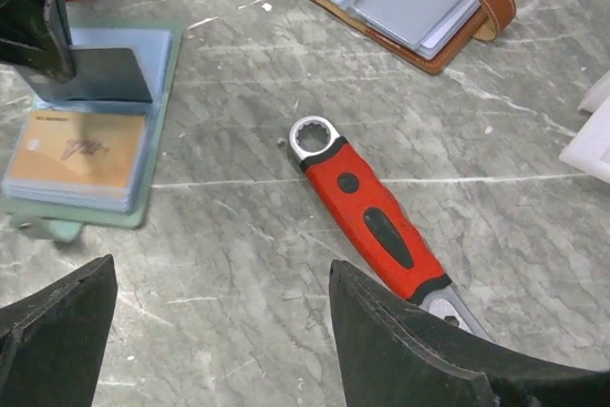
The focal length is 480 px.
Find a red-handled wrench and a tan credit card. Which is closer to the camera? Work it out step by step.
Red-handled wrench: pixel (364, 207), depth ≈ 28.2 cm
Tan credit card: pixel (78, 146), depth ≈ 32.2 cm
Comparison: 28.2 < 32.2
Closer to the camera: red-handled wrench
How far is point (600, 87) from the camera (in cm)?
27.4
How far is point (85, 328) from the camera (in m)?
0.12
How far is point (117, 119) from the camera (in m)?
0.33
